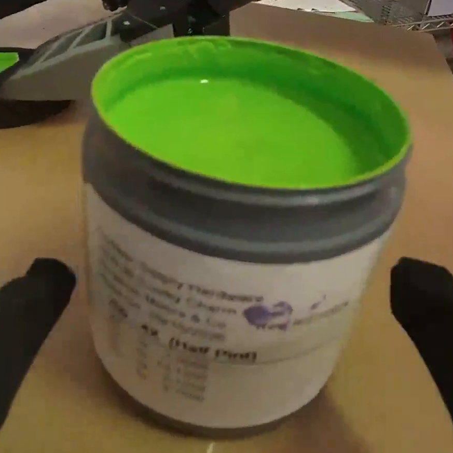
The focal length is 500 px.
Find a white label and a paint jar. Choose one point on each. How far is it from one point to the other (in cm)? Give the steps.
White label: pixel (215, 341), depth ≈ 10.0 cm
Paint jar: pixel (210, 259), depth ≈ 8.9 cm
Difference across the image ≈ 1.9 cm
Depth difference = 10.0 - 8.9 = 1.1 cm
Total distance = √(difference across the image² + depth difference²) = √(1.9² + 1.1²) = 2.2 cm
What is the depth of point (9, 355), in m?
0.086
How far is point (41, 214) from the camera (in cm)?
17.9
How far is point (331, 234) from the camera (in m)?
0.091
